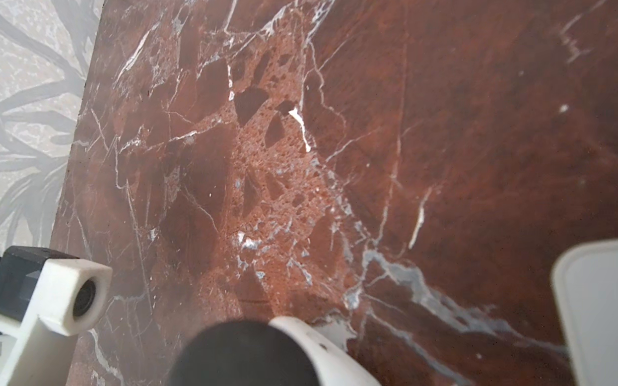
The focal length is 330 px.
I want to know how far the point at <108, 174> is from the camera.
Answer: Roughly 34.6 cm.
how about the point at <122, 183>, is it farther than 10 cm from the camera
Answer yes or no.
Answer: yes
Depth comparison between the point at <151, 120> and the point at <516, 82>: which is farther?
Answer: The point at <151, 120>, by depth.
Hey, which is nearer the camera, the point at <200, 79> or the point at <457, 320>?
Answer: Closer: the point at <457, 320>
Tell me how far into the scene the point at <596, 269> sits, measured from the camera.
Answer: Its depth is about 8.5 cm.
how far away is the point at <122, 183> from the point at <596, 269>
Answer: It comes to 33.7 cm.
